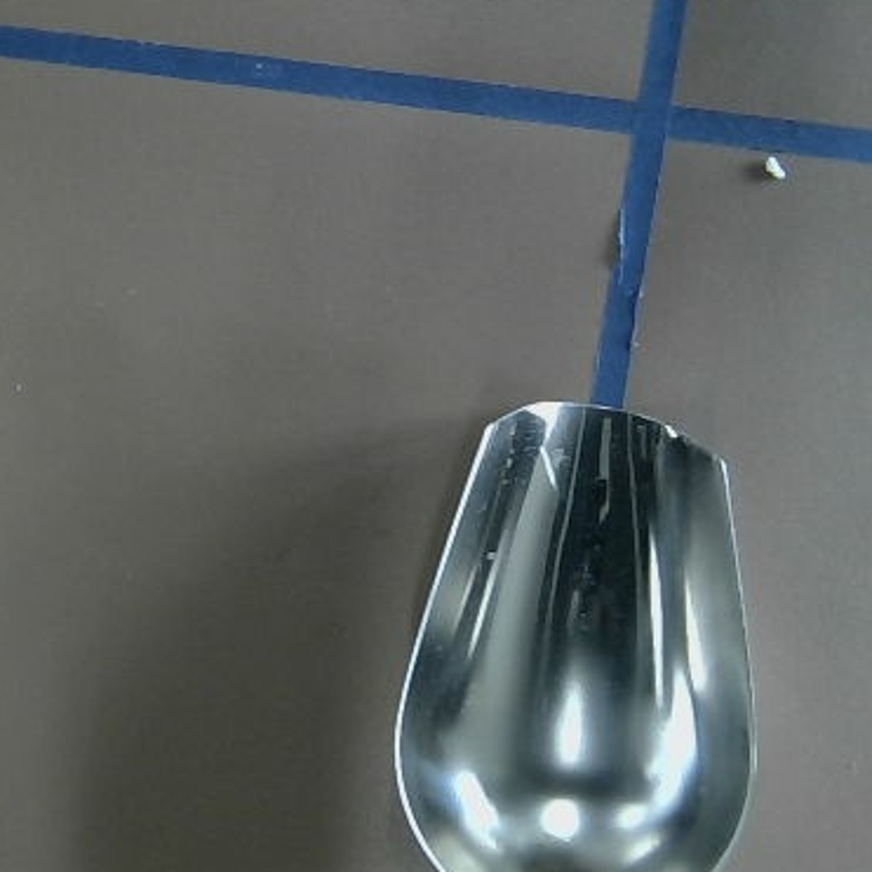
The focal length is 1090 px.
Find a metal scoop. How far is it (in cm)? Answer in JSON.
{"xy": [574, 732], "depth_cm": 31.0}
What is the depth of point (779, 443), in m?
0.331
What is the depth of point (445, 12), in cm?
33.8
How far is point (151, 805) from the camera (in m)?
0.348
